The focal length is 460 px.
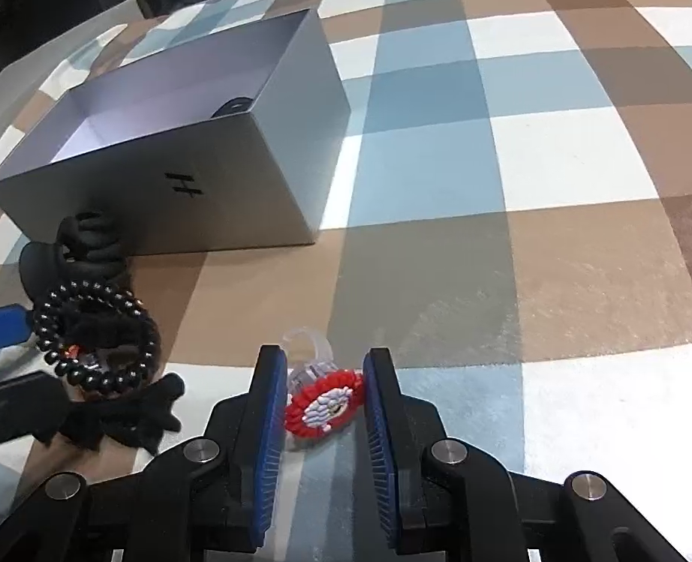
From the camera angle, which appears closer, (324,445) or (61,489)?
(61,489)

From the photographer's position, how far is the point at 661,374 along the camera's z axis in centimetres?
11.2

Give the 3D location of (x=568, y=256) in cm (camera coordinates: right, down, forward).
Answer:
(7.6, -0.7, 14.6)

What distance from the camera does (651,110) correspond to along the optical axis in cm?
17.4

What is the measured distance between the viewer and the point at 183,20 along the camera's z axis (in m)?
0.491

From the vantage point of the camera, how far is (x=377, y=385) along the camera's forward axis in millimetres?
104

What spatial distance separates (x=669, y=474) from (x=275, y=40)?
9.42 inches

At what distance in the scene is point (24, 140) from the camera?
21.6 centimetres

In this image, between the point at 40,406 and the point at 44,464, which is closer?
the point at 40,406

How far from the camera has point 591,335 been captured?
127 millimetres

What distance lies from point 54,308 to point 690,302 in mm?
222

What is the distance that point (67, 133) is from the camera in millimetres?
247

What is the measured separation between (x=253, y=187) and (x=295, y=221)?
22mm

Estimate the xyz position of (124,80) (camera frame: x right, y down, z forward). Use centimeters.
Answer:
(-13.2, -11.7, 23.4)

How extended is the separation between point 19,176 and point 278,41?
143 millimetres

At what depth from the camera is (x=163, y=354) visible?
0.561 ft

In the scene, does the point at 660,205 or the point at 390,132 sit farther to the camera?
the point at 390,132

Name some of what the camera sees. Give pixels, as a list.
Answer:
- black coil bracelet (97, 337)
- red-and-white ring (324, 406)
